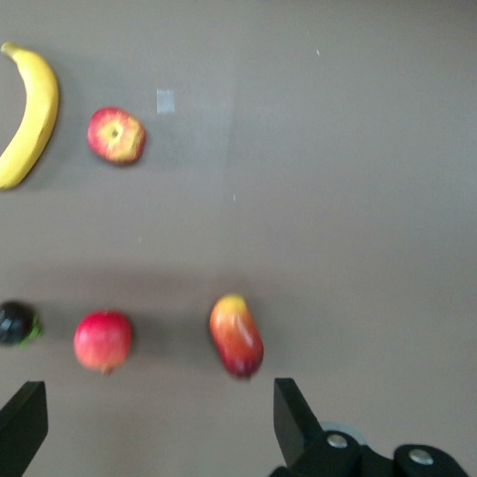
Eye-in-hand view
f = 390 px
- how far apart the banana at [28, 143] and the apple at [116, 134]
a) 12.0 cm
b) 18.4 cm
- a) 12.0 cm
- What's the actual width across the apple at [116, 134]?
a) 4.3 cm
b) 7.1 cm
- b) 7.1 cm
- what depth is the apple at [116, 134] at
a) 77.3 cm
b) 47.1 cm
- b) 47.1 cm
